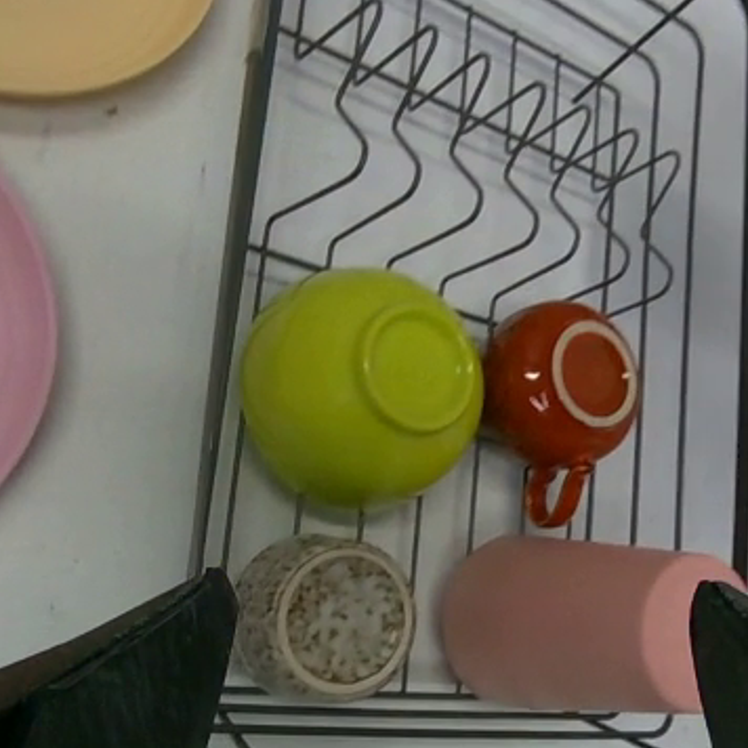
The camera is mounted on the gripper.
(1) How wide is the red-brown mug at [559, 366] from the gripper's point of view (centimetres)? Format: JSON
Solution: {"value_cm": 7.3}
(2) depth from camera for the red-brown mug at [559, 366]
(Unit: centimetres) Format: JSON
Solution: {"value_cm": 37.5}
